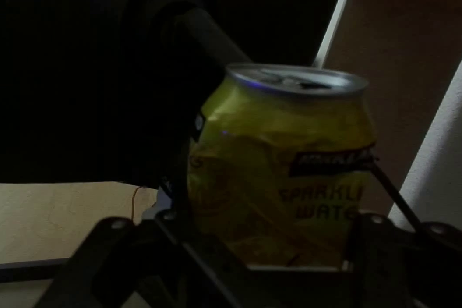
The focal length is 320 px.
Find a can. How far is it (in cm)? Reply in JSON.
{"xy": [283, 140], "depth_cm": 11.0}
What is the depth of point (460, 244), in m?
0.106
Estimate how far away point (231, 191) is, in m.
0.125
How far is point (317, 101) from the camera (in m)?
0.109
